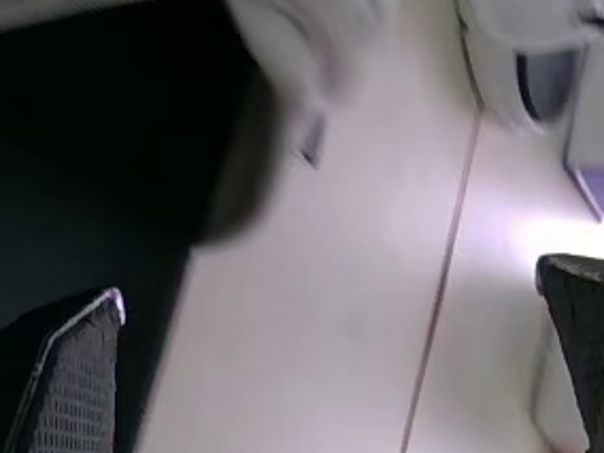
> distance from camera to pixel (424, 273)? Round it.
Depth: 12 in.
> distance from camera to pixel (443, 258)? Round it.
Depth: 13 in.
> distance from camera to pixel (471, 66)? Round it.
Depth: 13 in.
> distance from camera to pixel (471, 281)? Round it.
Depth: 14 in.
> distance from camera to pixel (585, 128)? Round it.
Depth: 17 in.
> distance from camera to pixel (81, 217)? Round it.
Depth: 6 in.
